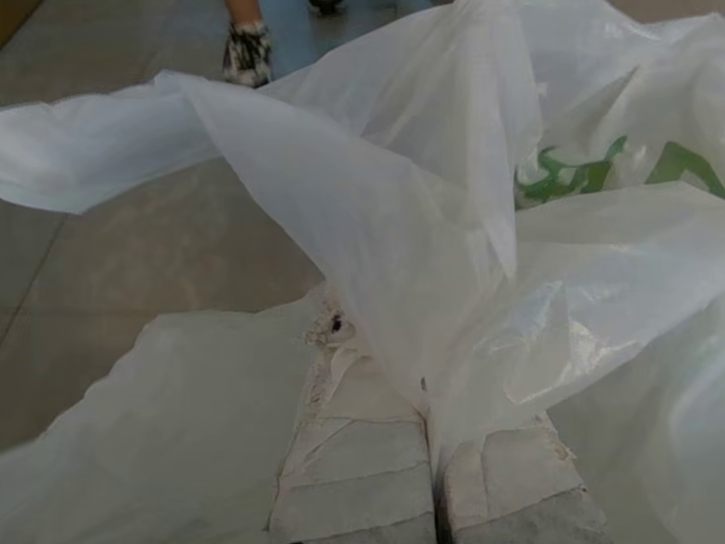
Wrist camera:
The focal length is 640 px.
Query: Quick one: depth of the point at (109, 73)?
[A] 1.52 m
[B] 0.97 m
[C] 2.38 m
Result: A
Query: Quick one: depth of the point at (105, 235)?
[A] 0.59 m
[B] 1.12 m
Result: B
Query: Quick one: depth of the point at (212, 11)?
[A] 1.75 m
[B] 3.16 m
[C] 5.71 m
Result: A
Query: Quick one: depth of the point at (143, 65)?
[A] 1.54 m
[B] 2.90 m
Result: A
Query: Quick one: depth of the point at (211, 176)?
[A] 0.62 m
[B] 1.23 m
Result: B
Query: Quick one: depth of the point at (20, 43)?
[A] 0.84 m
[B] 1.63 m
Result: B
